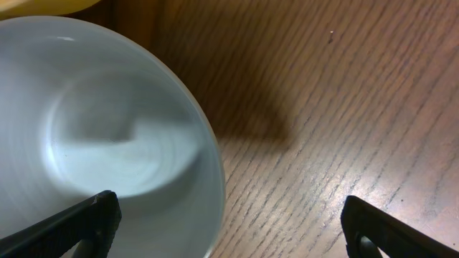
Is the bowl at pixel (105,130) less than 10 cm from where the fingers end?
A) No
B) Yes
B) Yes
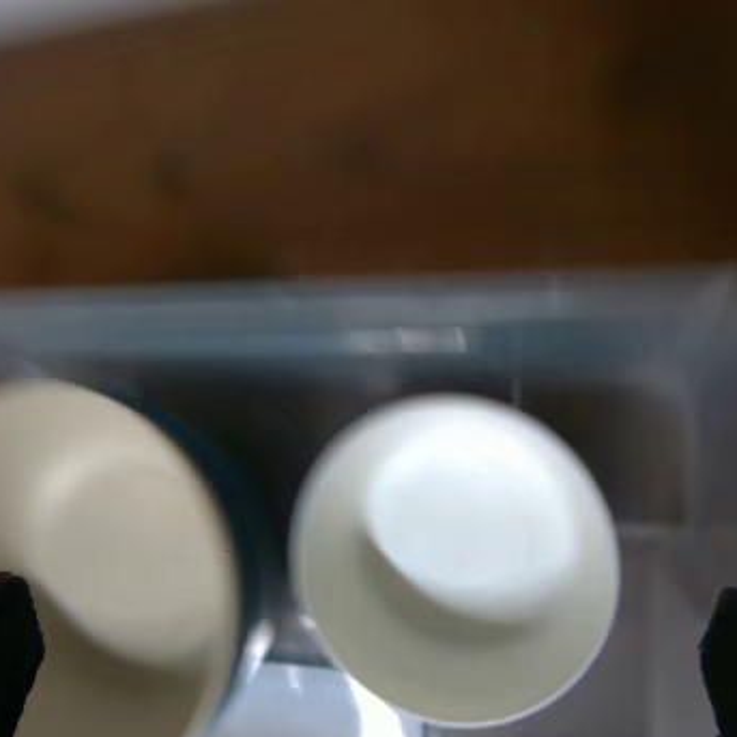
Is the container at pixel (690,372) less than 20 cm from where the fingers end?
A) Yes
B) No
B) No
